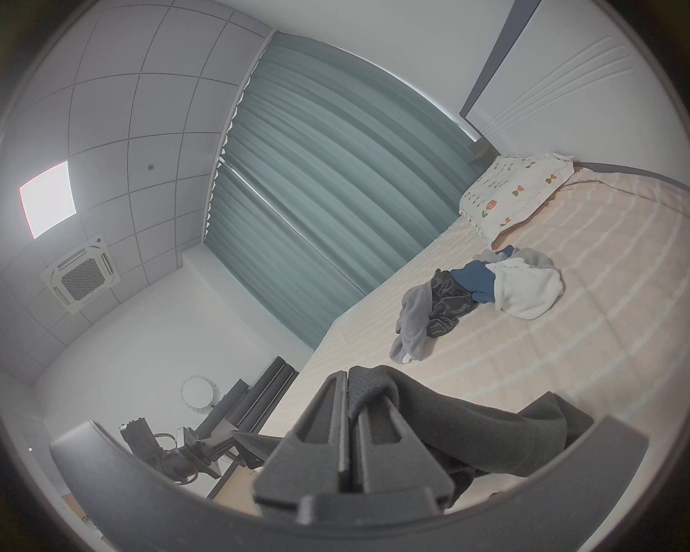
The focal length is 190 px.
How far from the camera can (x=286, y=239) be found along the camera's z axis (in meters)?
2.108

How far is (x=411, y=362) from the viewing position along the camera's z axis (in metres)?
0.511

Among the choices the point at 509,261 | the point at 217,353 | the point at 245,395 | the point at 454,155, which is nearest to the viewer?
the point at 509,261

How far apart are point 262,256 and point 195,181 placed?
54.66 inches

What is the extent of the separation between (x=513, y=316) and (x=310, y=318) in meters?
2.515

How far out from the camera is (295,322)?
9.245 feet

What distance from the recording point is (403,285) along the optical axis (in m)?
1.068

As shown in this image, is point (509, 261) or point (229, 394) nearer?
point (509, 261)

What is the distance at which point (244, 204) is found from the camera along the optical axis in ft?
6.895

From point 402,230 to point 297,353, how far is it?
2467mm

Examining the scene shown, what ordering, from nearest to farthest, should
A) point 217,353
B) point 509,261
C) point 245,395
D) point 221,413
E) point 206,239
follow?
point 509,261 < point 221,413 < point 245,395 < point 217,353 < point 206,239

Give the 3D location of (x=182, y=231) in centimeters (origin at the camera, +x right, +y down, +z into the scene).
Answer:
(-247.8, -69.2, 224.4)

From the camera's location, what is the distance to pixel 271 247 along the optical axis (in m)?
2.254

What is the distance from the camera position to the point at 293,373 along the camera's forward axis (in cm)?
263.0

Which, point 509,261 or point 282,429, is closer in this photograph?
point 509,261

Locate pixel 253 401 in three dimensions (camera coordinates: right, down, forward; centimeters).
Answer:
(-122.5, 168.5, 206.1)

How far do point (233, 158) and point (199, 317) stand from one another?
243.0 cm

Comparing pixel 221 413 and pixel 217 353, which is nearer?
pixel 221 413

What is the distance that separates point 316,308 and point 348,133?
6.733 ft

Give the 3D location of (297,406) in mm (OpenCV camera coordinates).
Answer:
(-263, 725, 894)

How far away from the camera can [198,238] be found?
268.9 centimetres

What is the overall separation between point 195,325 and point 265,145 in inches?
108.81

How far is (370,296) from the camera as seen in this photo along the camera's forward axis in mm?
1517
